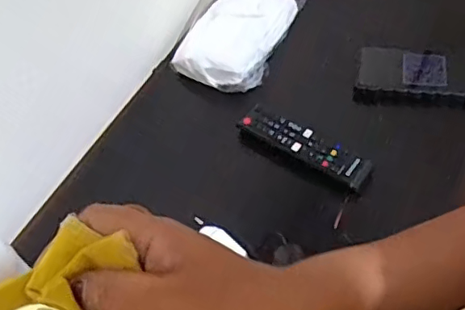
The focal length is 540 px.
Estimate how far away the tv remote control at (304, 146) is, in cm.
63.8
